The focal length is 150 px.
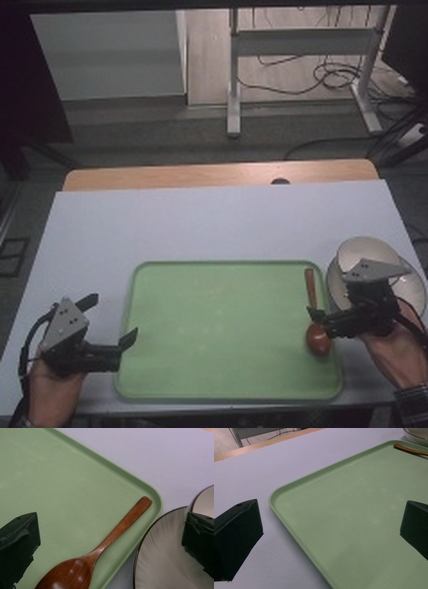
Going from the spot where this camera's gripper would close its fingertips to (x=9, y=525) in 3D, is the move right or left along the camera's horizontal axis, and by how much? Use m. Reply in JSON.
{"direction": "left", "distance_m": 0.050}

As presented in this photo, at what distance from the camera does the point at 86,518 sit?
18.8 centimetres

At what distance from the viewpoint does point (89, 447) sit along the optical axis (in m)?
0.270

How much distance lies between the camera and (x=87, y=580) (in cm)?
14.4

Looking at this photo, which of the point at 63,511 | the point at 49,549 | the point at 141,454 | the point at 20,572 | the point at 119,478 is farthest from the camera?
the point at 141,454

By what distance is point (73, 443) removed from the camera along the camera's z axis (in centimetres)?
26.1

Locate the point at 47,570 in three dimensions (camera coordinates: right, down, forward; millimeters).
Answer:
(-64, 67, 152)

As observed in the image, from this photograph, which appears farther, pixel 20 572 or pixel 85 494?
pixel 85 494

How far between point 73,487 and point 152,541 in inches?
5.19

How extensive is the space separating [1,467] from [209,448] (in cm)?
37.7

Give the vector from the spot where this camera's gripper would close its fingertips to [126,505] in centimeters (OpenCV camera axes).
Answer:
(2.5, -1.1, 9.1)

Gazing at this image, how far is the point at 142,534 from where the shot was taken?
0.562 feet

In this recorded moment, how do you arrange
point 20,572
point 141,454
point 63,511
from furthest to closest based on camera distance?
point 141,454 > point 63,511 > point 20,572

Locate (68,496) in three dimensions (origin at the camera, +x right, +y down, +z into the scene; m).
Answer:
(-0.055, -0.017, 0.205)

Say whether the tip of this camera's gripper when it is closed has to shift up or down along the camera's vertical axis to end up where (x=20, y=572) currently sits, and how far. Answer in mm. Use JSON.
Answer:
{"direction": "down", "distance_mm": 24}

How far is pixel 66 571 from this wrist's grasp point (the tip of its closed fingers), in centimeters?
7.4

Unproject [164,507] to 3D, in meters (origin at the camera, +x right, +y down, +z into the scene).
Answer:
(0.080, -0.001, 0.210)

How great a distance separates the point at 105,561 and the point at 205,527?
11.1 centimetres

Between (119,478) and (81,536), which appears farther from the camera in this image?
(119,478)

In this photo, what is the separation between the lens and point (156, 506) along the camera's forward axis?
202 mm

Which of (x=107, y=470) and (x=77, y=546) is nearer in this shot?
(x=77, y=546)

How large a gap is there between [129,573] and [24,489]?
18.1cm

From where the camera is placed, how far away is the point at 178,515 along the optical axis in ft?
0.564

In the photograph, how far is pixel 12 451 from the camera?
0.249m

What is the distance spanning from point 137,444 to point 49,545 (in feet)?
0.783

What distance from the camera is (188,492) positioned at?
227 mm
